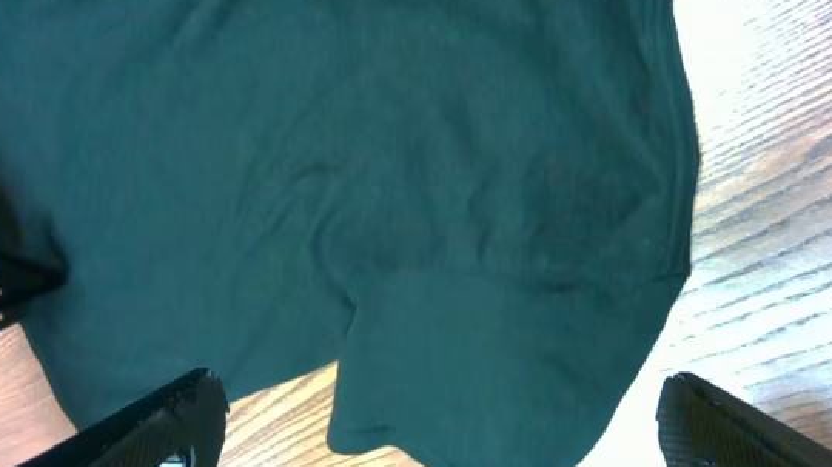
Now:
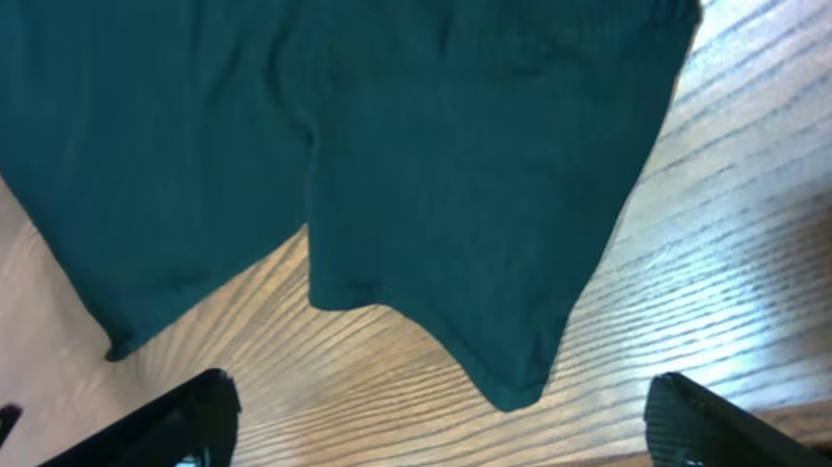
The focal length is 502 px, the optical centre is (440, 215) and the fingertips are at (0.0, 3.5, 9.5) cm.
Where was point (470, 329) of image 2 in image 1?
out of view
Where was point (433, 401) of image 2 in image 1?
out of view
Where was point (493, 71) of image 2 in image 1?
[522, 279]
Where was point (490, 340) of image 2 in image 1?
out of view
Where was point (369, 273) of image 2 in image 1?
[386, 418]
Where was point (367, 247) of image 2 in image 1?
[386, 396]
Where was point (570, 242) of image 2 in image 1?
[575, 424]
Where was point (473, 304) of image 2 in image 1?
[482, 458]
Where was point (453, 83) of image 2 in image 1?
[487, 282]
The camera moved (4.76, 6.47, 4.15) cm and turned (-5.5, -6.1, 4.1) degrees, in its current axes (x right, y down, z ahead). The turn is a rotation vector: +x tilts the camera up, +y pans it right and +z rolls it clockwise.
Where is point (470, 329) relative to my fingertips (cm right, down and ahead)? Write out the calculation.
Same point in image 1: out of view, so can't triangulate
Depth ≈ 25.7 cm
Right of the camera = (x - centre x) · depth / focal length = (470 - 440) · 25.7 / 502 = 1.5 cm
Down from the camera = (y - centre y) · depth / focal length = (329 - 215) · 25.7 / 502 = 5.8 cm
Offset = (right, down, depth) - fingertips = (1.5, 5.8, 25.7) - (0.0, 3.5, 9.5) = (1.5, 2.3, 16.2) cm
Would the fingertips close on that exact spot? no
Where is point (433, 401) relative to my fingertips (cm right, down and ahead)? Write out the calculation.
Same point in image 1: out of view, so can't triangulate
Depth ≈ 30.3 cm
Right of the camera = (x - centre x) · depth / focal length = (433 - 440) · 30.3 / 502 = -0.4 cm
Down from the camera = (y - centre y) · depth / focal length = (401 - 215) · 30.3 / 502 = 11.2 cm
Offset = (right, down, depth) - fingertips = (-0.4, 11.2, 30.3) - (0.0, 3.5, 9.5) = (-0.4, 7.7, 20.8) cm
Would the fingertips close on that exact spot? no
